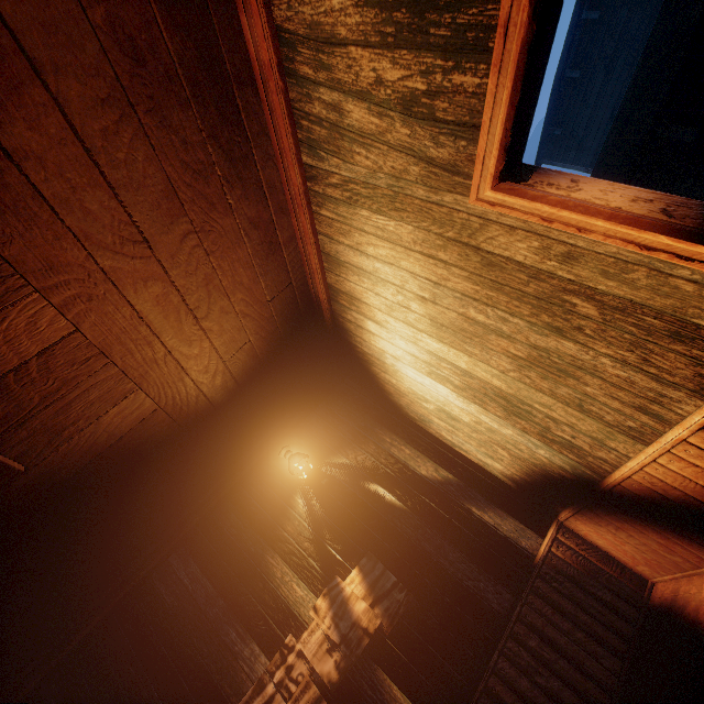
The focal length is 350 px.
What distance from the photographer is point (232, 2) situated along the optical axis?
2.04 meters

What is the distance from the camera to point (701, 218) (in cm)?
145

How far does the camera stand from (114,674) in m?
3.19

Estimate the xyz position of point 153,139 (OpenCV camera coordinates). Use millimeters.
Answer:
(-1162, -1246, 2061)

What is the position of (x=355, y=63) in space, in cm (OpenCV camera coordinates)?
(2, -157, 191)

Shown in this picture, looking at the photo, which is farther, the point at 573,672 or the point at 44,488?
the point at 573,672

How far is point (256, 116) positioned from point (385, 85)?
1.05 meters

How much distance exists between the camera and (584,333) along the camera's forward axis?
2.06 m

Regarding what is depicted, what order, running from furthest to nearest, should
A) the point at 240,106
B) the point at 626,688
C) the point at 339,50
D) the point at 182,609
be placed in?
the point at 182,609 → the point at 626,688 → the point at 240,106 → the point at 339,50

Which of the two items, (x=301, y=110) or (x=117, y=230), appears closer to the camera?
(x=117, y=230)

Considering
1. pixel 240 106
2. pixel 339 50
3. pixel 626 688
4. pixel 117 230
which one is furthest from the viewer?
pixel 626 688

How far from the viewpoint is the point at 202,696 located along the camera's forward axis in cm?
304

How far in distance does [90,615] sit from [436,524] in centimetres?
352

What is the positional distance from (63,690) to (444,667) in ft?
11.2

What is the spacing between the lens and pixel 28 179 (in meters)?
1.74

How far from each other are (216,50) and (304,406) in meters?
3.61

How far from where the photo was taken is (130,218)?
2.16 metres

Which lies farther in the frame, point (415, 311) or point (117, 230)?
point (415, 311)

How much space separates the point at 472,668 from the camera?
297 cm

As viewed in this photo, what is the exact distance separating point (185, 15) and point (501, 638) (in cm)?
496

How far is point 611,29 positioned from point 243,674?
17.5 metres

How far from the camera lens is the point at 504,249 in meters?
2.05

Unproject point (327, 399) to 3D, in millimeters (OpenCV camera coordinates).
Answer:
(-335, 648, 4766)
